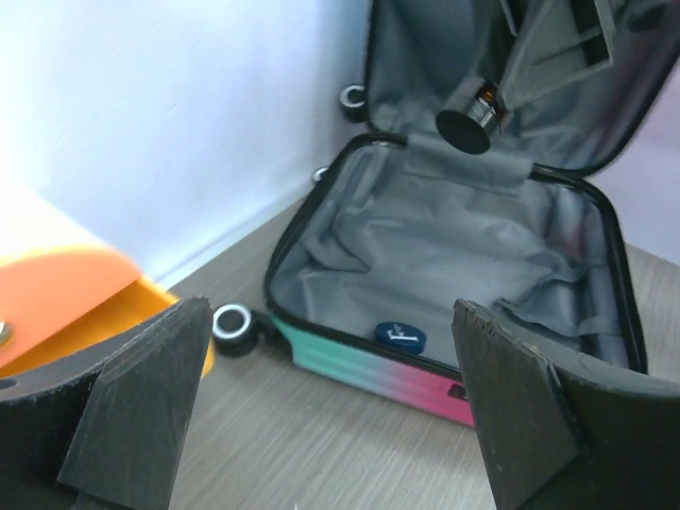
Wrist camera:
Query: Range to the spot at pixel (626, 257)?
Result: 51.2 cm.
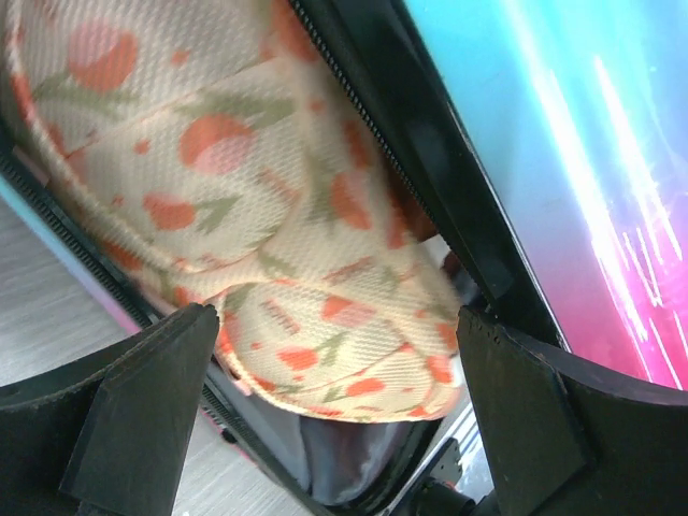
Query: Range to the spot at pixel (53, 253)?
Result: 25.0 cm.
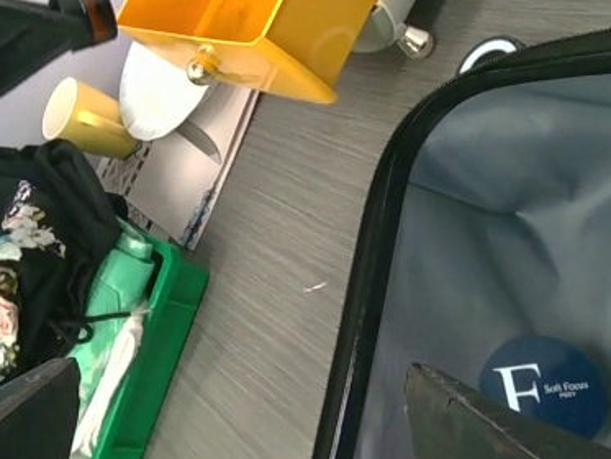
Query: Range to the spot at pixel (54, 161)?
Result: 62.8 cm.
